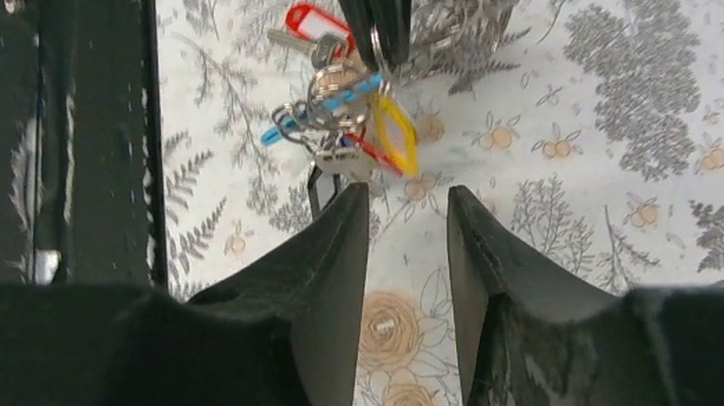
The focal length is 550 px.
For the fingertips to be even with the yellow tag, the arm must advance 5 centimetres.
